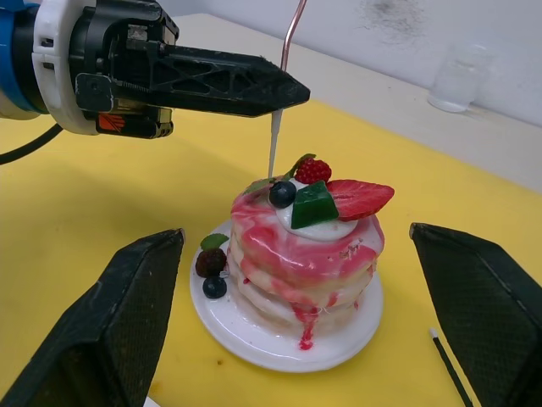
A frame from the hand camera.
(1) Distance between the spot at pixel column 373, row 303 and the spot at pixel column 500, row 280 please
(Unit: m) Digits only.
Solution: 0.146
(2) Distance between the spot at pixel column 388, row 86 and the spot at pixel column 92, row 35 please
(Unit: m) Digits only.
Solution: 0.557
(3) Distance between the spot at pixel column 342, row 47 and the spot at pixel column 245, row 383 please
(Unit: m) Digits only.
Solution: 0.677
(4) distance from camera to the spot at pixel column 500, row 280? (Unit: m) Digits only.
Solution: 0.066
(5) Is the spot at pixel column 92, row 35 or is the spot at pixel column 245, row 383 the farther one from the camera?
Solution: spot at pixel column 245, row 383
